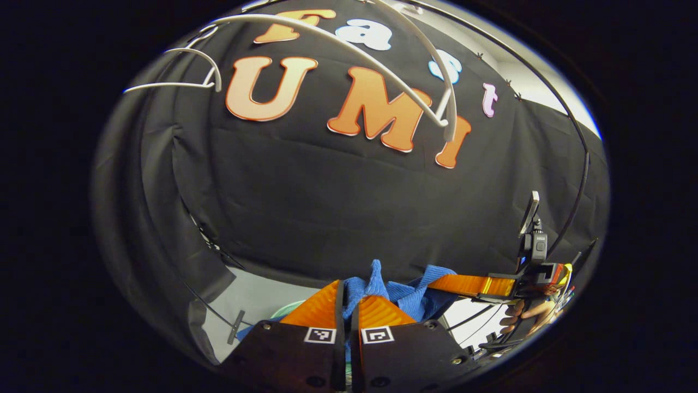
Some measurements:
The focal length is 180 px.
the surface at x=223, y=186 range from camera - 63.7 cm.
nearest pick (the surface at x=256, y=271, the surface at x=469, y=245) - The surface at x=469, y=245.
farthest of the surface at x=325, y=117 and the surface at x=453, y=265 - The surface at x=453, y=265.
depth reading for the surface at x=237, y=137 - 50.5 cm.
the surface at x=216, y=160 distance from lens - 55.0 cm.
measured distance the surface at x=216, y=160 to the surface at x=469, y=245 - 135.6 cm.
